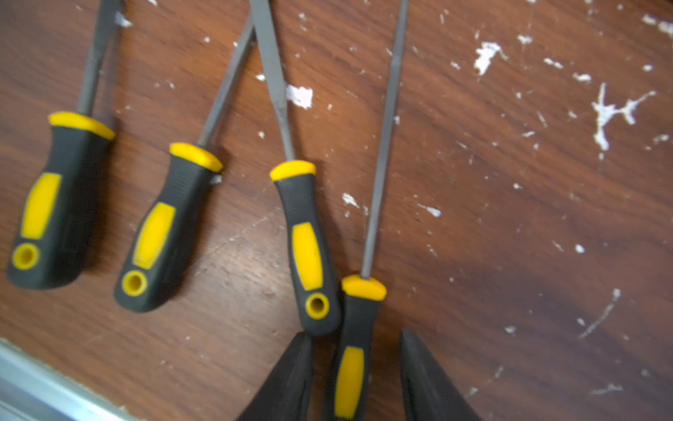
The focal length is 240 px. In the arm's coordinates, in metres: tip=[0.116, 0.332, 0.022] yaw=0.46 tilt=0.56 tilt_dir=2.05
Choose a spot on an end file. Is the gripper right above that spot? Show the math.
End file: at (361, 313)
Where the gripper would land: (347, 346)
Offset right in the image ≈ 0.005 m
Offset up in the image ≈ 0.013 m
Image right, in the arm's axes = (cos(yaw), sin(yaw)) = (cos(0.46), sin(0.46)) = (0.896, 0.444)
Image up, in the arm's axes = (-sin(yaw), cos(yaw)) = (-0.444, 0.896)
Move = offset right × image right + offset up × image up = 0.005 × (0.896, 0.444) + 0.013 × (-0.444, 0.896) = (-0.001, 0.014) m
Target = tip + move = (0.116, 0.332) + (-0.001, 0.014) = (0.115, 0.346) m
Length of the move = √((-0.001)² + 0.014²) = 0.014 m
Lined up (within 0.02 m)? 0.014 < 0.02, so yes
